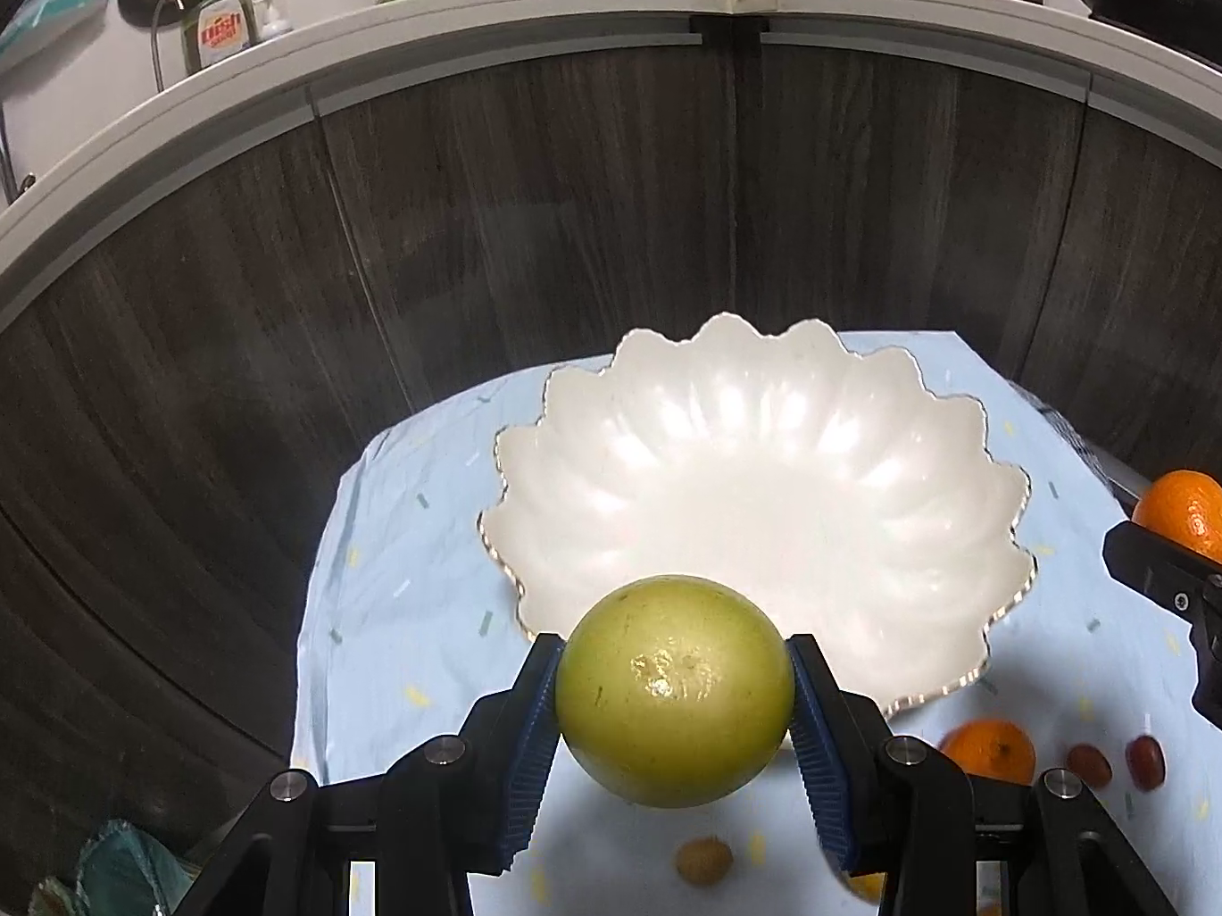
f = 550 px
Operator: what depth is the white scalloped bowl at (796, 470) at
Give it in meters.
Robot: It's about 0.346 meters away.
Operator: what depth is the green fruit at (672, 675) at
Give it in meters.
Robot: It's about 0.084 meters away.
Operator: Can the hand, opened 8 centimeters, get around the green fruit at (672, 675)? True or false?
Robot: true
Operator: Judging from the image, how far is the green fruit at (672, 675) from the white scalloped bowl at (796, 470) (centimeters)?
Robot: My estimate is 27.8 centimeters.
